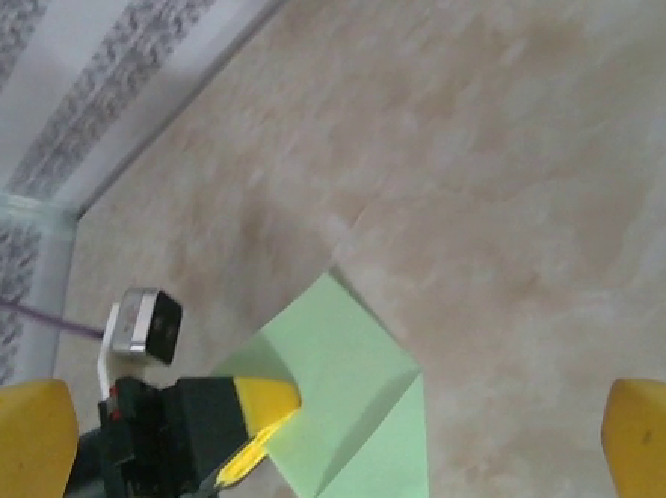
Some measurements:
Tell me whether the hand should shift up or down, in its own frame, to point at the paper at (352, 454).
down

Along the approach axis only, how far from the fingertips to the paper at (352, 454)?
approximately 16.0 cm

